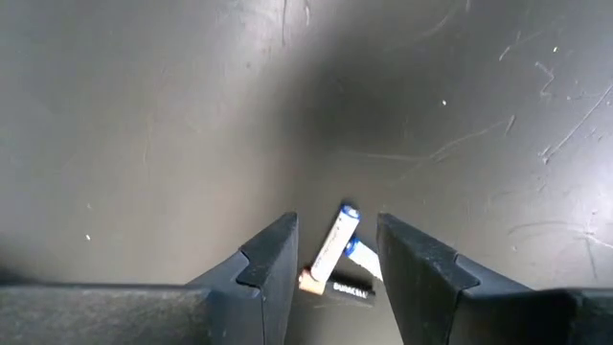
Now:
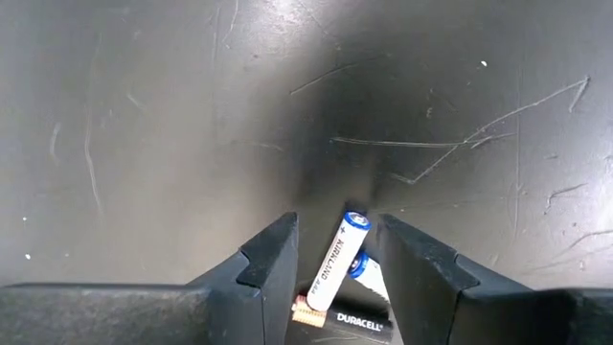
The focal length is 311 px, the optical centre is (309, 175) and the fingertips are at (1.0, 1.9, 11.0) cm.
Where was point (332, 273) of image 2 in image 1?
[331, 252]
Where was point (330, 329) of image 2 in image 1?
[328, 296]
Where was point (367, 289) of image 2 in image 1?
[357, 265]
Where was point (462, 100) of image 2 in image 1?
[427, 126]
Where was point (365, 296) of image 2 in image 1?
[355, 270]
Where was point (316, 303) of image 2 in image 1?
[318, 275]
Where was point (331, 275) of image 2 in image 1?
[330, 253]
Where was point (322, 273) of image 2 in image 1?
[323, 252]
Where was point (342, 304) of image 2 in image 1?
[337, 277]
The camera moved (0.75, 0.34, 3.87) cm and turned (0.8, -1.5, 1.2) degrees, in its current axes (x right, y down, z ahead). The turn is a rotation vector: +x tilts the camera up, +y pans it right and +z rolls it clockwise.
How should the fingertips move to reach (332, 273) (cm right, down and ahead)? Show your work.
In image 1: (331, 252)
Lens distortion: small
Corrected for the turn = (331, 252) rotated by (-0.8, 1.5, -1.2) degrees = (341, 256)
Disparity in y = 256 - 273 = -17 px
Pixels from centre = 256 - 175 = 81 px
Depth = (focal length × move down - pixels from centre × move ahead) / disparity = (311 × 0.34 - 81 × 3.87) / (-17) = (105.74 - 313.47) / (-17) = -207.73 / (-17) = 12.2 cm
Right of the camera = (x - centre x) × depth / focal length = (332 - 309) × 12.2 / 311 = 0.9 cm
Down from the camera = (y - centre y) × depth / focal length = (273 - 175) × 12.2 / 311 = 3.8 cm
Offset = (right, down, depth) - fingertips = (0.9, 3.8, 12.2) - (1.0, 1.9, 11.0) = (-0.1, 1.9, 1.2) cm
If I closed now, would that point be between the fingertips? no
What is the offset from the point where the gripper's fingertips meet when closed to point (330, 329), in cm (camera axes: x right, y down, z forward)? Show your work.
In image 1: (328, 296)
Lens distortion: small
Corrected for the turn = (328, 296) rotated by (-0.8, 1.5, -1.2) degrees = (339, 301)
Disparity in y = 301 - 329 = -28 px
Pixels from centre = 301 - 175 = 126 px
Depth = (focal length × move down - pixels from centre × move ahead) / disparity = (311 × 0.34 - 126 × 3.87) / (-28) = (105.74 - 487.62) / (-28) = -381.88 / (-28) = 13.6 cm
Right of the camera = (x - centre x) × depth / focal length = (330 - 309) × 13.6 / 311 = 0.9 cm
Down from the camera = (y - centre y) × depth / focal length = (329 - 175) × 13.6 / 311 = 6.7 cm
Offset = (right, down, depth) - fingertips = (0.9, 6.7, 13.6) - (1.0, 1.9, 11.0) = (-0.1, 4.8, 2.6) cm
If I closed now, would that point be between the fingertips? no
